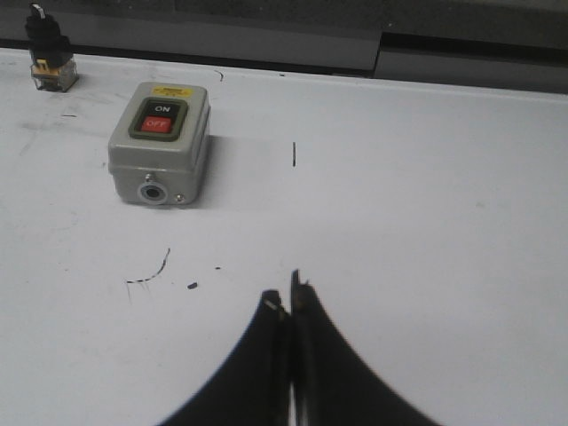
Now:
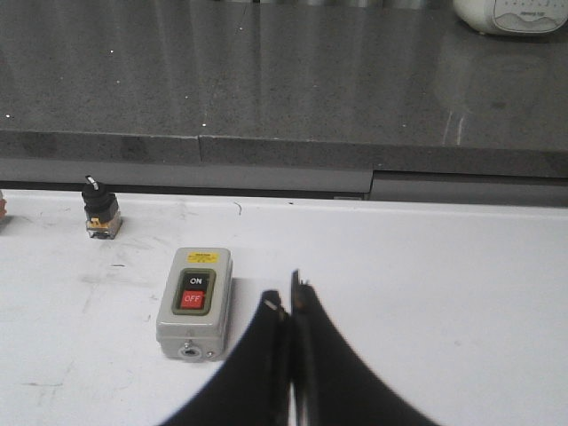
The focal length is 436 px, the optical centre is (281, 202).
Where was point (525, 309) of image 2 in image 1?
[556, 179]
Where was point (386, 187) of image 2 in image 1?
[394, 63]
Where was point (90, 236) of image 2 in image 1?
[37, 87]
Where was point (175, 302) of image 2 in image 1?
[134, 124]
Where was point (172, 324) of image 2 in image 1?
[129, 147]
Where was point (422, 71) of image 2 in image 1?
out of view
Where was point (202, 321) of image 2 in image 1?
[169, 147]
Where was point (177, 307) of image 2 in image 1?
[137, 129]
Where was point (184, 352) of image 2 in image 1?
[145, 192]
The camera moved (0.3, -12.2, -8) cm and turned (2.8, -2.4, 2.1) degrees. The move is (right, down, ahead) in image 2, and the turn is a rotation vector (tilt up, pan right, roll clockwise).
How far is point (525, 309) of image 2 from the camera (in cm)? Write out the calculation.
Match in image 1: (556, 179)
Lens distortion: small
Corrected for the turn = (556, 179) rotated by (-2.8, 2.4, -2.1) degrees = (581, 189)
Disparity in y = 189 - 309 = -120 px
Pixels from centre = 189 - 202 = -13 px
Depth = (focal length * move down - pixels from centre * move ahead) / disparity = (436 * (-12.2) - (-13) * (-8)) / (-120) = (-5319.2 - 104) / (-120) = -5423.2 / (-120) = 45.2 cm
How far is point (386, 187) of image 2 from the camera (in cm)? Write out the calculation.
Match in image 1: (394, 63)
Lens distortion: small
Corrected for the turn = (394, 63) rotated by (-2.8, 2.4, -2.1) degrees = (407, 80)
Disparity in y = 80 - 187 = -107 px
Pixels from centre = 80 - 202 = -122 px
Depth = (focal length * move down - pixels from centre * move ahead) / disparity = (436 * (-12.2) - (-122) * (-8)) / (-107) = (-5319.2 - 976) / (-107) = -6295.2 / (-107) = 58.8 cm
